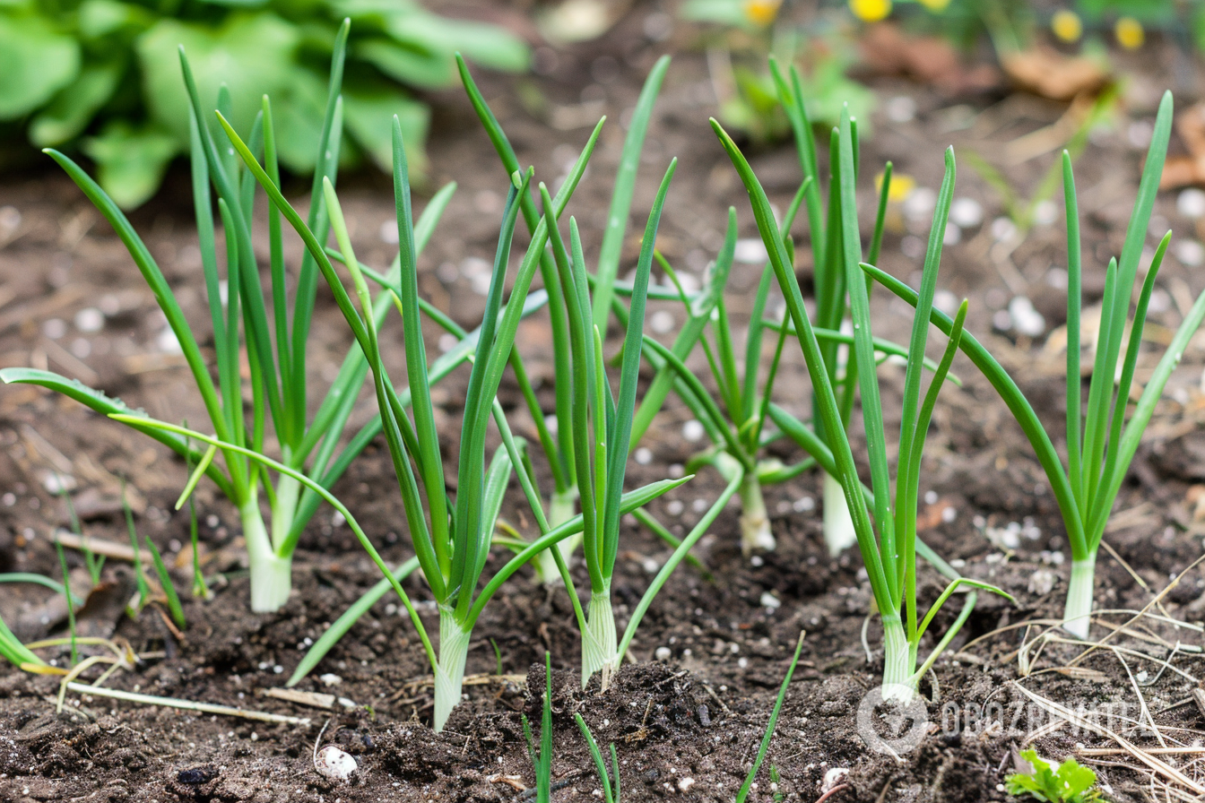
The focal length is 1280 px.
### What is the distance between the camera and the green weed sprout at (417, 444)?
That's 20 inches.

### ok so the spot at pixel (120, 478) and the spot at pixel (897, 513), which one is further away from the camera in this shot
The spot at pixel (120, 478) is farther.

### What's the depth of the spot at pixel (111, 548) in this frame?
The camera is 27 inches from the spot at pixel (111, 548).

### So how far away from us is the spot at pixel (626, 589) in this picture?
Around 25 inches.

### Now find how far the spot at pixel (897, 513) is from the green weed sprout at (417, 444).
About 8 inches, straight-line.

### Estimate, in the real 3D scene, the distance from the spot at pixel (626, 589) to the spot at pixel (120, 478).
Around 12 inches, point to point.

